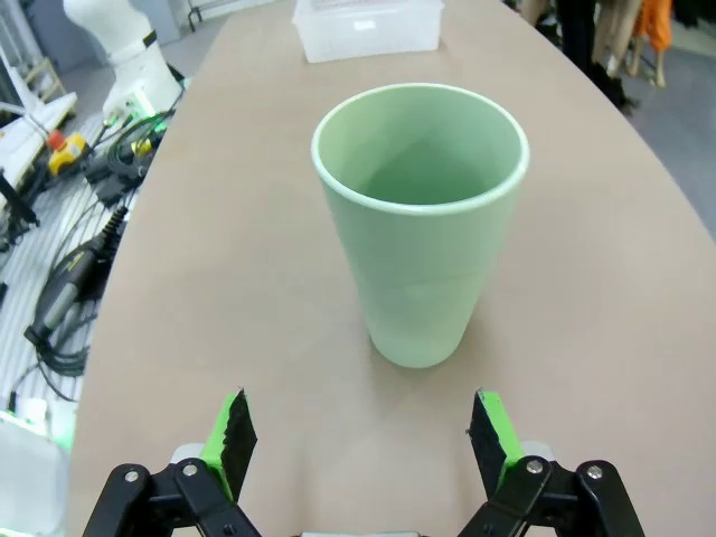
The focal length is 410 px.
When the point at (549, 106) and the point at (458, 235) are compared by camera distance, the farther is the point at (549, 106).
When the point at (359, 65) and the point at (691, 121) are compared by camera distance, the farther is the point at (691, 121).
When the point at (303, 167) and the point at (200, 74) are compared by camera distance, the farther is the point at (200, 74).
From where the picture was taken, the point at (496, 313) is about 28.1 cm away.
